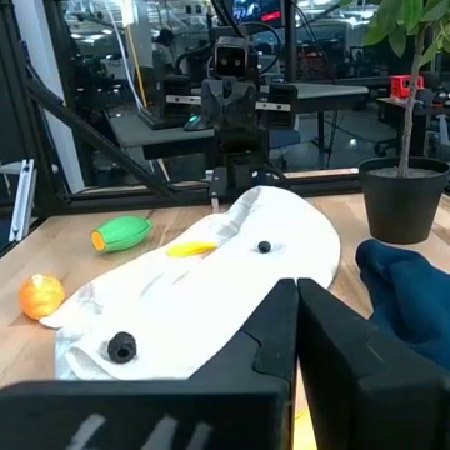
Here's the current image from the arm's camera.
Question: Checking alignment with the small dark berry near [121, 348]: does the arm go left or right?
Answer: left

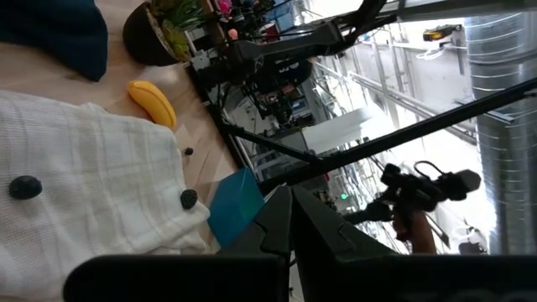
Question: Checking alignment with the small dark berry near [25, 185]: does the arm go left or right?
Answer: left

